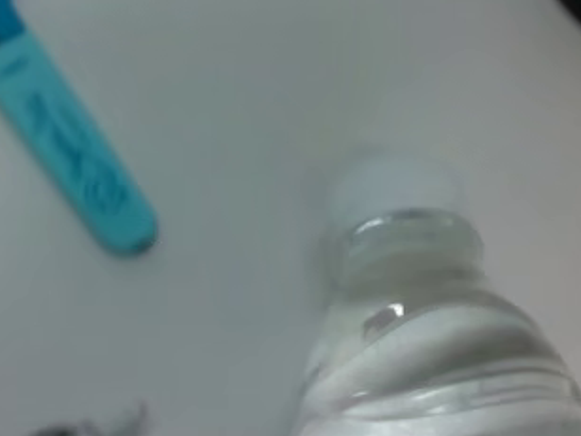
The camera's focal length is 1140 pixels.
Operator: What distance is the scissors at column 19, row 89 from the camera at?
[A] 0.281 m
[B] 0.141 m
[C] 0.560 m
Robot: A
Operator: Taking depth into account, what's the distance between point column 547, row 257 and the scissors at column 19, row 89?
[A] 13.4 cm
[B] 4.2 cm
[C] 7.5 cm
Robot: A
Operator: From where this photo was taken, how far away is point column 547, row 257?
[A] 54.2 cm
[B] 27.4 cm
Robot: B
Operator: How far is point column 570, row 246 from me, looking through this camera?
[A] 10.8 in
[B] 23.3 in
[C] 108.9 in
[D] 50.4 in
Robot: A
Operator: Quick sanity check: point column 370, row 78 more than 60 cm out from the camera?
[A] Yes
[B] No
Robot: B
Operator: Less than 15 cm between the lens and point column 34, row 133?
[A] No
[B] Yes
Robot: A
